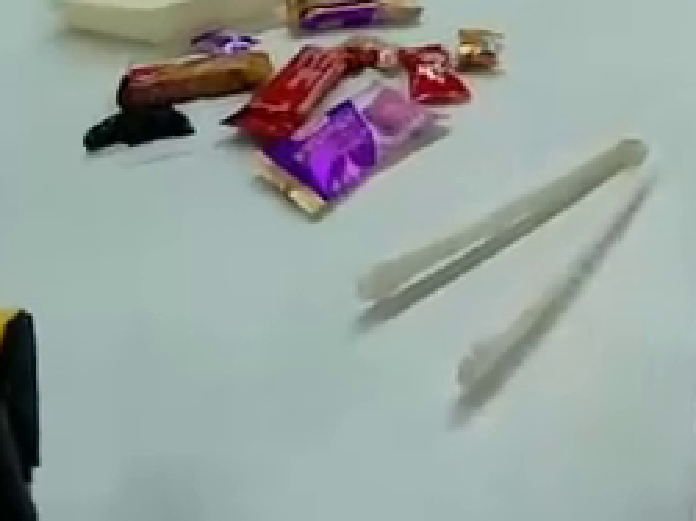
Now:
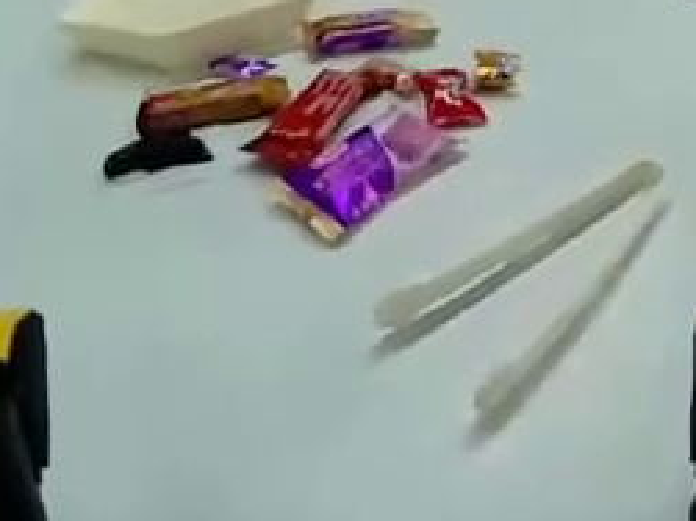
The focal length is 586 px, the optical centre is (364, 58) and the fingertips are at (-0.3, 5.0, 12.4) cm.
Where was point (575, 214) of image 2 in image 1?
[559, 191]
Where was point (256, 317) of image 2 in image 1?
[236, 290]
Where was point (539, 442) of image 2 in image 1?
[523, 417]
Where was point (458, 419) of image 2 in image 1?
[442, 394]
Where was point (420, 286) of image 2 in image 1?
[403, 260]
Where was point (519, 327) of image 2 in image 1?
[503, 301]
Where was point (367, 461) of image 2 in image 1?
[349, 436]
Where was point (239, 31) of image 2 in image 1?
[224, 8]
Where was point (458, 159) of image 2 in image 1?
[441, 134]
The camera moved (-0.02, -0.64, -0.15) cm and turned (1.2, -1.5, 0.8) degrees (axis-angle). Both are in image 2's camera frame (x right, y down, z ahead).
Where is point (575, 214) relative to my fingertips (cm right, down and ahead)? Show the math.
Match in image 1: (559, 191)
Lens distortion: too large to triangulate
Depth ≈ 21.2 cm
Right of the camera ≈ 8.2 cm
Down from the camera ≈ 6.1 cm
Offset = (right, down, depth) - fingertips = (8.2, 6.1, 21.2) - (-0.3, 5.0, 12.4) = (8.5, 1.1, 8.8) cm
If I closed now, would that point be between the fingertips? no
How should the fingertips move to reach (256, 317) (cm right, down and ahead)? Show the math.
Match in image 1: (236, 290)
Lens distortion: too large to triangulate
Depth ≈ 18.9 cm
Right of the camera ≈ -3.8 cm
Down from the camera ≈ 9.1 cm
Offset = (right, down, depth) - fingertips = (-3.8, 9.1, 18.9) - (-0.3, 5.0, 12.4) = (-3.5, 4.1, 6.5) cm
If I closed now, would that point be between the fingertips? no
